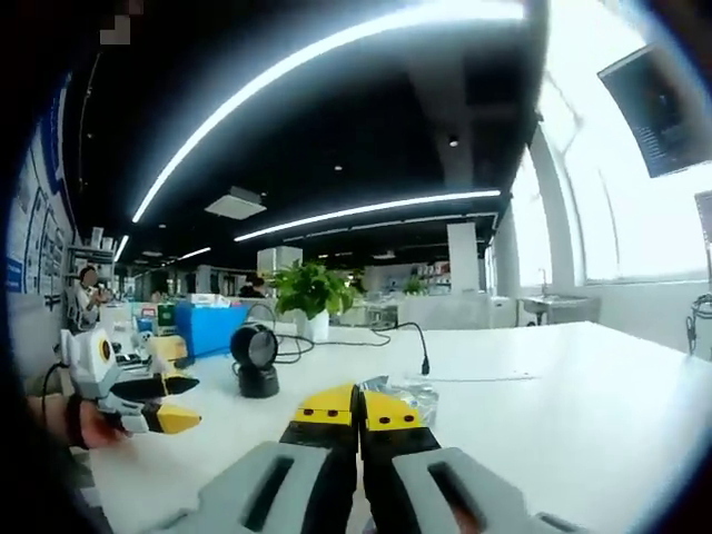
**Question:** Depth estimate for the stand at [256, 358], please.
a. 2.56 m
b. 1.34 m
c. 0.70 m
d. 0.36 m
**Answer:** d.

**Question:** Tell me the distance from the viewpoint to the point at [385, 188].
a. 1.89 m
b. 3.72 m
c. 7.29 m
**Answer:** b.

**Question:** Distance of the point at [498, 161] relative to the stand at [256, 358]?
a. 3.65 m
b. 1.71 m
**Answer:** a.

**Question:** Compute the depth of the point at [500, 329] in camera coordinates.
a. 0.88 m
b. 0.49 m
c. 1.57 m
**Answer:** a.

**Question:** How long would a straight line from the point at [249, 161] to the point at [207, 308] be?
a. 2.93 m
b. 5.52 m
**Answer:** a.

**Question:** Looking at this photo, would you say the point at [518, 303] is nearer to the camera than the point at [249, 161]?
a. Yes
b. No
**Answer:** a.

